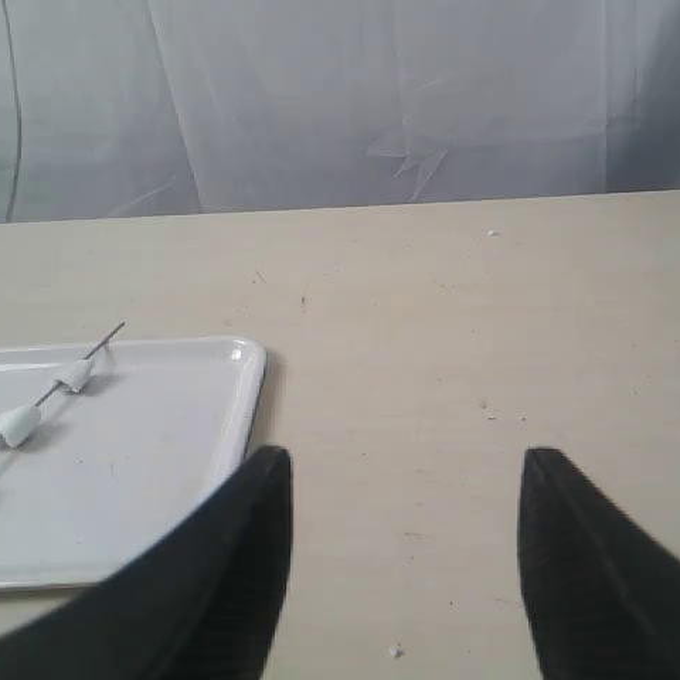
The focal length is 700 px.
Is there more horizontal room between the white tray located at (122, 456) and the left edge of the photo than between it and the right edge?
No.

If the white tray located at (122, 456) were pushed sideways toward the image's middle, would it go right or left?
Right.

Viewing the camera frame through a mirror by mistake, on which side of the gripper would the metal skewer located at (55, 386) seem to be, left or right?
Right.

